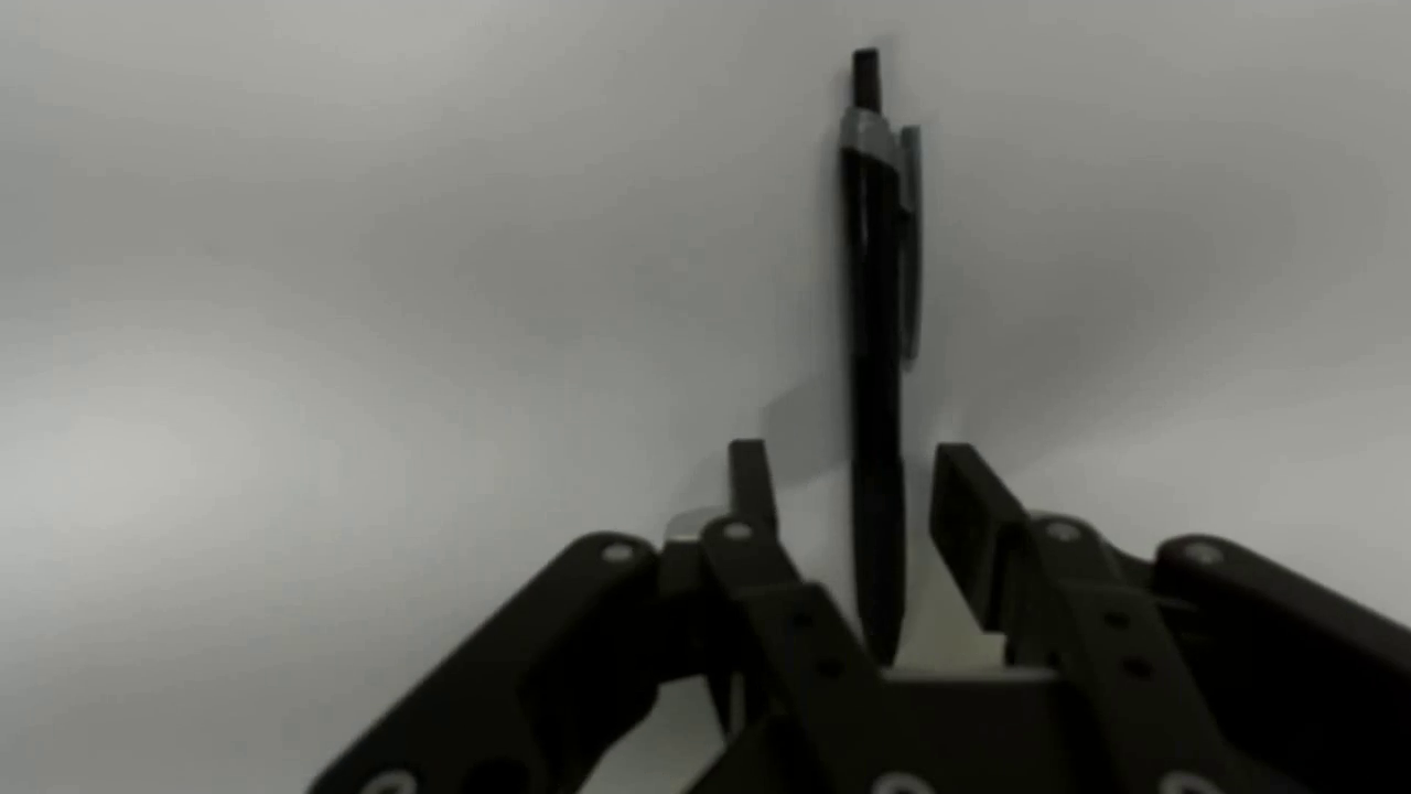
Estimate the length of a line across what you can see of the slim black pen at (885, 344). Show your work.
Physical span: about 13.5 cm
Edge pixels: (876, 49), (896, 653)
Span in the image = sqrt((896 - 876)^2 + (653 - 49)^2) = 604 px
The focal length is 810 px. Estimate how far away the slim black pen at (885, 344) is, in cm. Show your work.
Depth = focal length * physical span / span in the image = 810 * 13.5 / 604 = 18.1 cm
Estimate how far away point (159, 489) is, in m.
0.178
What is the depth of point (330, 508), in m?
0.181
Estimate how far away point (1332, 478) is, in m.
0.185
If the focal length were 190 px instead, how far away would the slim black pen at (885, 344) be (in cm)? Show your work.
Depth = focal length * physical span / span in the image = 190 * 13.5 / 604 = 4.2 cm
